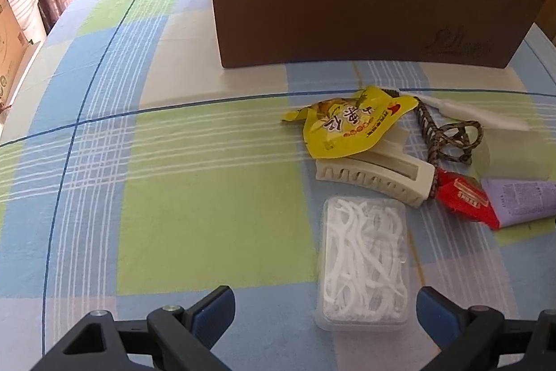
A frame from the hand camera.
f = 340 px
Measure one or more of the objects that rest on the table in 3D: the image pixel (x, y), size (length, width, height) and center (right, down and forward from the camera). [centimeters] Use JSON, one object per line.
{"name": "red candy wrapper", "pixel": [463, 195], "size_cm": [5.3, 4.5, 3.9], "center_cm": [13.7, 1.1, 21.9]}

